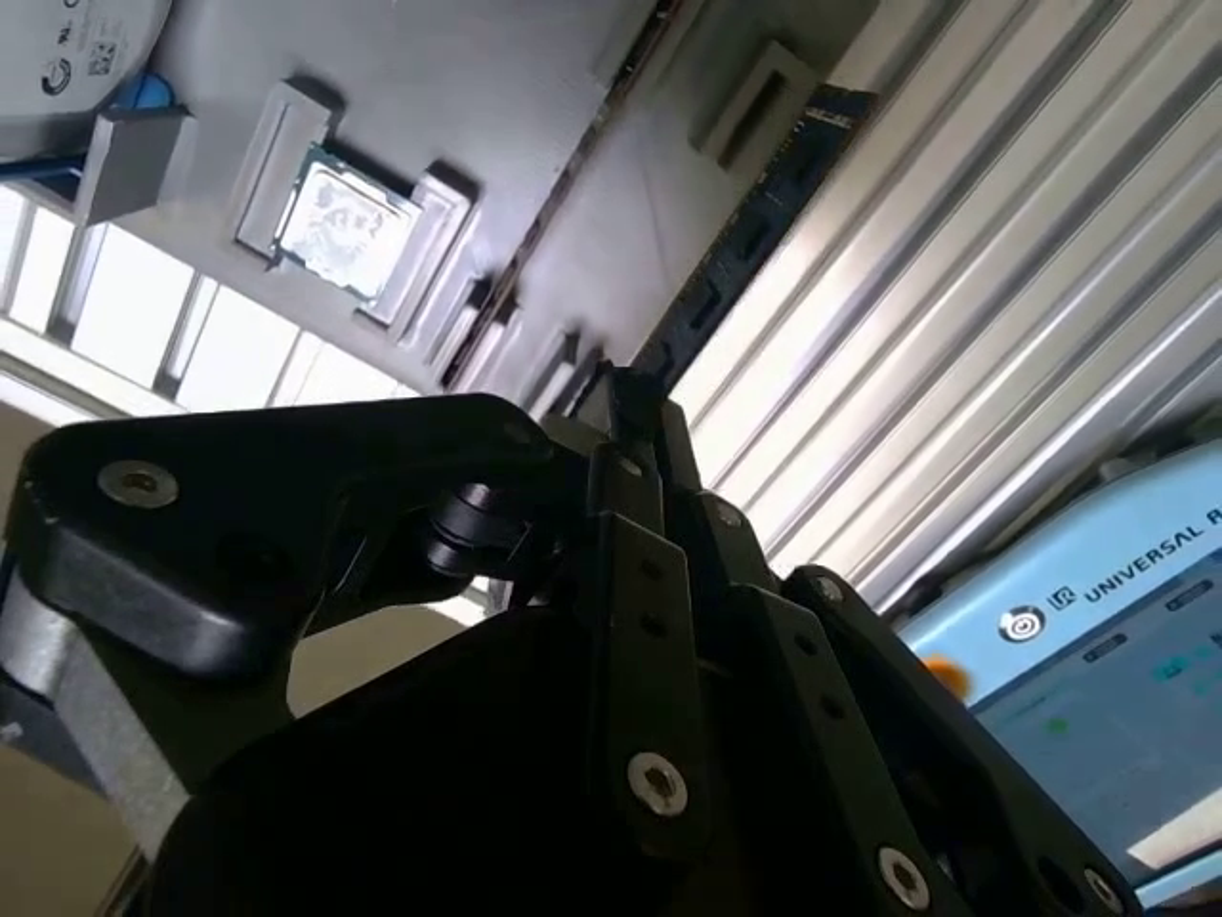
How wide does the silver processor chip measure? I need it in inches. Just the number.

1.4

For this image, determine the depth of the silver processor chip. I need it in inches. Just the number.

9.3

